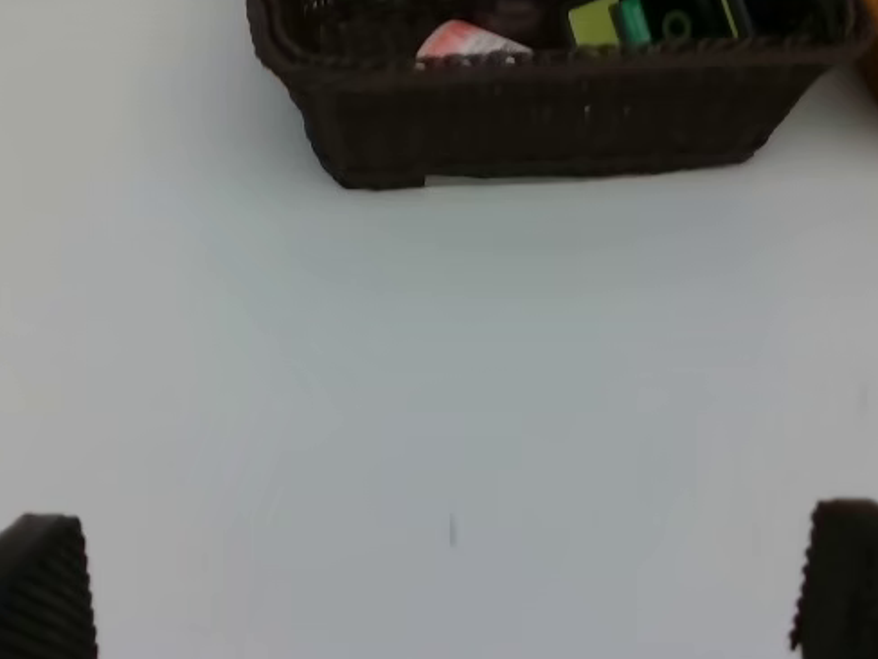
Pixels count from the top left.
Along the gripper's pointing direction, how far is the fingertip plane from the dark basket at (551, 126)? 16.5in
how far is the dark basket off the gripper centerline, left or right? Right 2.6in
